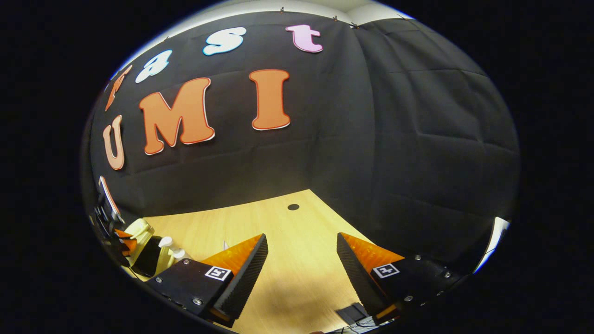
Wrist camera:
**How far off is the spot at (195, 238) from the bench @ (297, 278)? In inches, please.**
Just about 16.4 inches.

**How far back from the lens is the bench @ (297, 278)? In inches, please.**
I'd estimate 11.0 inches.

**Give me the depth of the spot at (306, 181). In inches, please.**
30.3 inches, roughly.

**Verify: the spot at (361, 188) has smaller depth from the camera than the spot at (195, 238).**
nope

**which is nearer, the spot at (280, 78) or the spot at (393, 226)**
the spot at (280, 78)

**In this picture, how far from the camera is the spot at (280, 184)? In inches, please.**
I'd estimate 28.1 inches.

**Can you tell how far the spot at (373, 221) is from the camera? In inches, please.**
Estimated at 28.4 inches.

